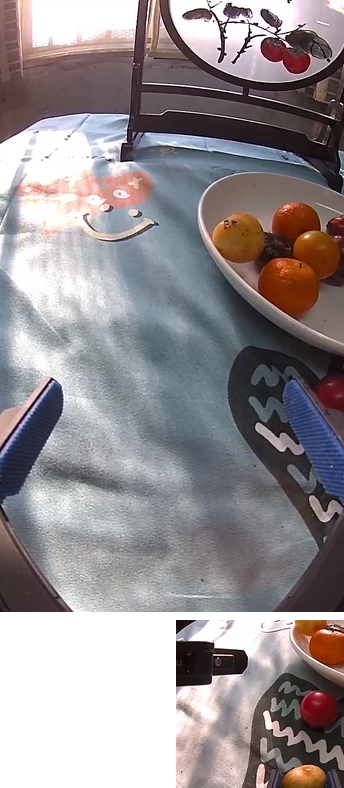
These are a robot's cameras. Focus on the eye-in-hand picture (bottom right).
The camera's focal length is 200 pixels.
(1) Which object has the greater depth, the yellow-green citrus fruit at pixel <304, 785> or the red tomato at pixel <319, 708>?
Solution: the red tomato
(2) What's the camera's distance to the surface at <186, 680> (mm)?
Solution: roughly 84 millimeters
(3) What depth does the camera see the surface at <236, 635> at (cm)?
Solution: roughly 34.3 centimeters
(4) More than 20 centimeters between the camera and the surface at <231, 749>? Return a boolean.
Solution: false
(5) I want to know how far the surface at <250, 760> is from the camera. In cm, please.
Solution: roughly 15.1 centimeters
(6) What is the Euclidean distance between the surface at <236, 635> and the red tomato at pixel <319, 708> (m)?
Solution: roughly 0.254 meters
